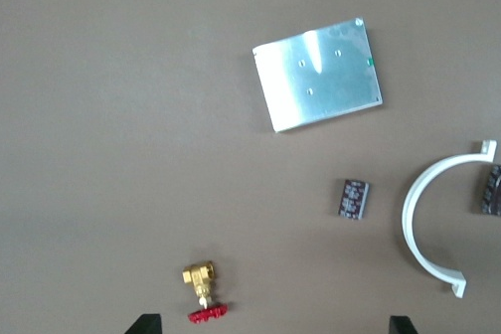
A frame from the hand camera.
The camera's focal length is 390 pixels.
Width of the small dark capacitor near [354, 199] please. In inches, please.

approximately 1.1 in

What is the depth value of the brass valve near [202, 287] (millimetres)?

approximately 504 mm

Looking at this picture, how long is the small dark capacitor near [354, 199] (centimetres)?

approximately 4.8 cm

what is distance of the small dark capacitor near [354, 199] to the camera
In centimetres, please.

approximately 47.2 cm

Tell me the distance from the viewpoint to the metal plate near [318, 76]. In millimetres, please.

approximately 443 mm

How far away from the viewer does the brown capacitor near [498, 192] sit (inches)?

approximately 18.2 in

